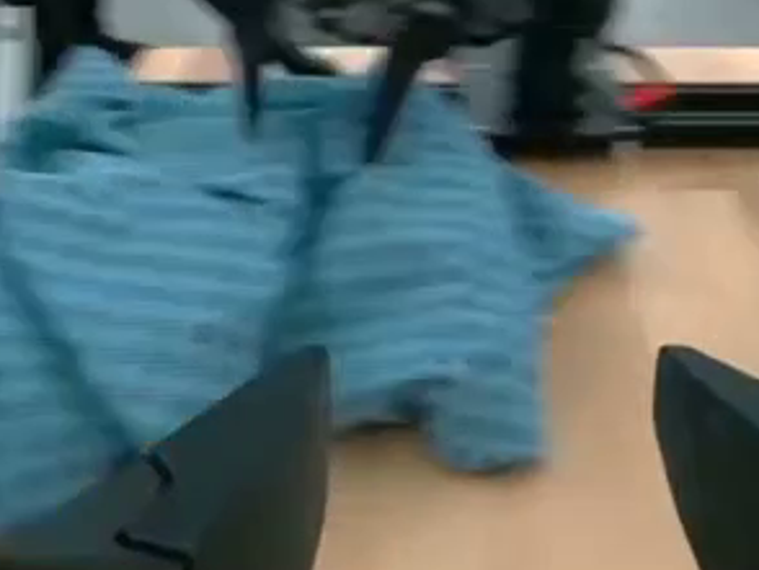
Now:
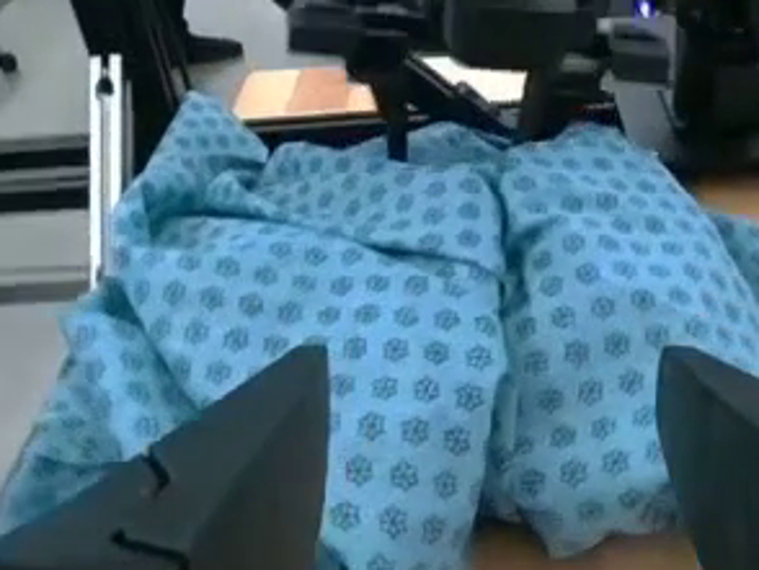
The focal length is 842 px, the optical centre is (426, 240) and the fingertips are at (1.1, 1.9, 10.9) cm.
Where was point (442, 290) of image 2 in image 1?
[253, 222]
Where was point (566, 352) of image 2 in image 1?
[346, 282]
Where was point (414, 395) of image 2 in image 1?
[209, 306]
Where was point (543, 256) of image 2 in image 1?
[342, 202]
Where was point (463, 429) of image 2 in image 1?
[242, 334]
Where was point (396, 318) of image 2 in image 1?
[210, 242]
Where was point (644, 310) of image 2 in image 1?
[418, 256]
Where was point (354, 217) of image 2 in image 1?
[198, 157]
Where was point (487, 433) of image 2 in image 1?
[263, 338]
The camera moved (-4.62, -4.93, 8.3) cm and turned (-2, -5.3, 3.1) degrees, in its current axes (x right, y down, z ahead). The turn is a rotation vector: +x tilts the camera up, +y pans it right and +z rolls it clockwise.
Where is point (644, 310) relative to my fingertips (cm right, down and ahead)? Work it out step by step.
In image 1: (418, 256)
Lens distortion: small
With the camera's turn undone = (418, 256) rotated by (2, 5.3, -3.1) degrees = (496, 225)
Parallax in x = 496 - 644 = -148 px
Pixels from centre = 496 - 426 = 70 px
Depth = (focal length · move right - pixels from centre · move ahead) / parallax = (842 · (-4.62) - 70 · 8.3) / (-148) = (-3890.04 - 581) / (-148) = -4471.04 / (-148) = 30.2 cm
Right of the camera = (x - centre x) · depth / focal length = (644 - 426) · 30.2 / 842 = 7.8 cm
Down from the camera = (y - centre y) · depth / focal length = (310 - 240) · 30.2 / 842 = 2.5 cm
From the fingertips = (right, down, depth) - fingertips = (7.8, 2.5, 30.2) - (1.1, 1.9, 10.9) = (6.7, 0.6, 19.3) cm
Between the fingers? no
